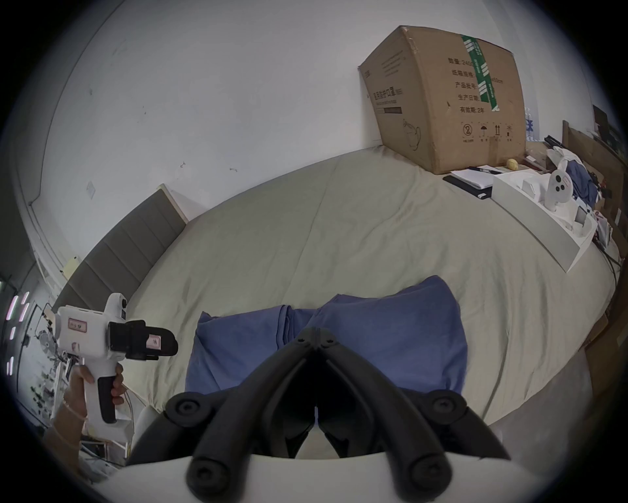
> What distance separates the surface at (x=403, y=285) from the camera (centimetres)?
Looks like 26 cm.
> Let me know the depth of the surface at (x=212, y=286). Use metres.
Estimated at 0.43 m.
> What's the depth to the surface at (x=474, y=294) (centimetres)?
Looks like 20 cm.
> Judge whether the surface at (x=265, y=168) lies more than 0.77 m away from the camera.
Yes
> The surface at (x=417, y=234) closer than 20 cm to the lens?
No
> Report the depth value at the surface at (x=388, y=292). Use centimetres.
26 cm, roughly.
